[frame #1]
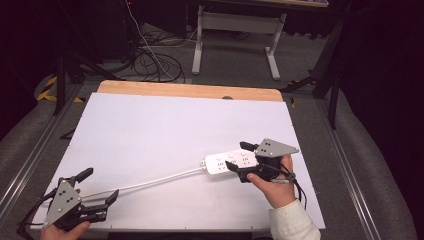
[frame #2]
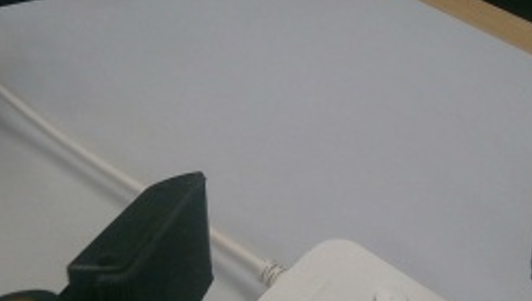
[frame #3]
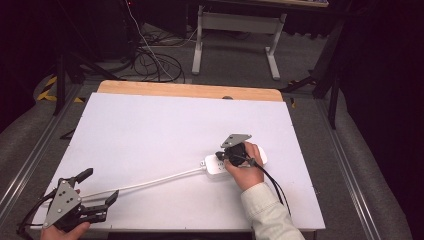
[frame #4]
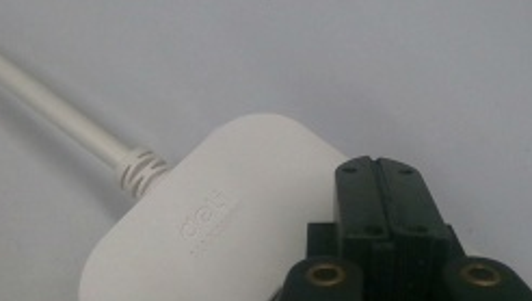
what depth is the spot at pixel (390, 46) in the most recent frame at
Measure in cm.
17.5 centimeters.
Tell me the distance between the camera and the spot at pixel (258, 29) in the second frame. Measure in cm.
47.3 centimeters.
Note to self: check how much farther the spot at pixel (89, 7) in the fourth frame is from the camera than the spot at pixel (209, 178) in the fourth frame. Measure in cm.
7.1 centimeters.
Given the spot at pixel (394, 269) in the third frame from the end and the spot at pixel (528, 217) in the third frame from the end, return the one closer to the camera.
The spot at pixel (394, 269) in the third frame from the end.
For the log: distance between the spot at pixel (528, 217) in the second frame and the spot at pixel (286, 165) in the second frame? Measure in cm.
15.8 centimeters.
